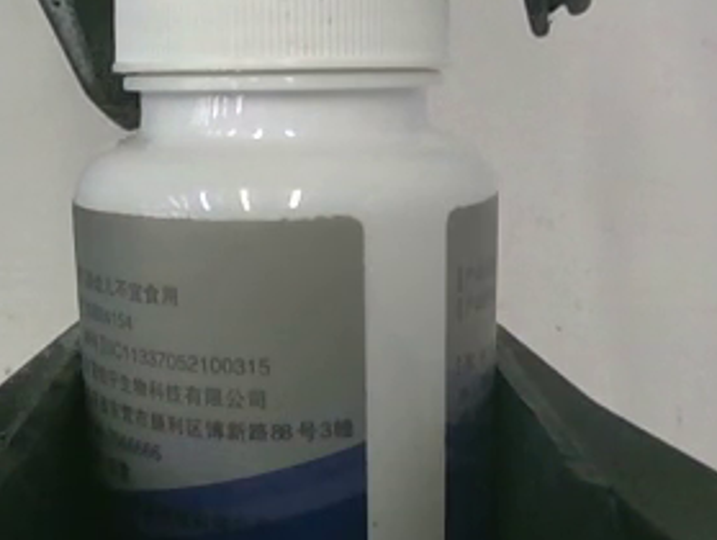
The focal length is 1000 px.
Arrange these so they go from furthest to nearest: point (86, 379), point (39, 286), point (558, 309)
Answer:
point (558, 309) > point (39, 286) > point (86, 379)

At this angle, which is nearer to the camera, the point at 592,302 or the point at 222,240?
the point at 222,240

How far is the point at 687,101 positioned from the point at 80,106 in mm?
243

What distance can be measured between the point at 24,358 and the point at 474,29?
223 mm

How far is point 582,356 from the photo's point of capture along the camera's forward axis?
1.168 ft

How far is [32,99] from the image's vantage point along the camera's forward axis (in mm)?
372

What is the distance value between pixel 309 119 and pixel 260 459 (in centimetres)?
3.5

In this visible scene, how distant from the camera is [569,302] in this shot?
36.5 cm

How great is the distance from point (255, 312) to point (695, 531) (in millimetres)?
44

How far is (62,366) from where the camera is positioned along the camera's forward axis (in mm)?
123

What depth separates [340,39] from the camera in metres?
0.101

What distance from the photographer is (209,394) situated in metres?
0.101

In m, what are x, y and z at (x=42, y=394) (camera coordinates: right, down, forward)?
(-0.036, 0.014, 0.113)

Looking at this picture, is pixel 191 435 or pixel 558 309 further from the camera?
pixel 558 309

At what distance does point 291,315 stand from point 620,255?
29.5 centimetres

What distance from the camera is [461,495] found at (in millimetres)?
113

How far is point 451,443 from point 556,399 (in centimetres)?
1.3

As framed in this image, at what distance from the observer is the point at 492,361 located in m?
0.119

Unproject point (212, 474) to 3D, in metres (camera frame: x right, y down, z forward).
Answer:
(-0.015, 0.021, 0.103)

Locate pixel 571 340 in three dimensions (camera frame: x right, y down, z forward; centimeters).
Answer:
(7.5, 2.5, 35.8)

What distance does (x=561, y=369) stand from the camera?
1.156 ft

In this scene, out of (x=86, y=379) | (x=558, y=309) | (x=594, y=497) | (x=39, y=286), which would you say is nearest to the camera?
(x=594, y=497)

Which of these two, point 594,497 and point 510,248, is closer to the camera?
point 594,497
